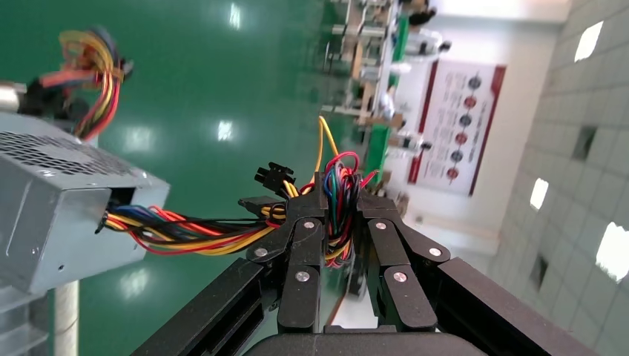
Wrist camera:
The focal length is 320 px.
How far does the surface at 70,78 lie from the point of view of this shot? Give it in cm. 39.5 centimetres
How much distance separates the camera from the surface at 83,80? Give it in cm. 40.3 centimetres
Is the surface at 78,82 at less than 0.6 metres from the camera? yes
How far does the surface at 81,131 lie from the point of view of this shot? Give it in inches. 14.6 inches
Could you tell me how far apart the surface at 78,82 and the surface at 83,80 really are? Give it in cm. 0.6 centimetres
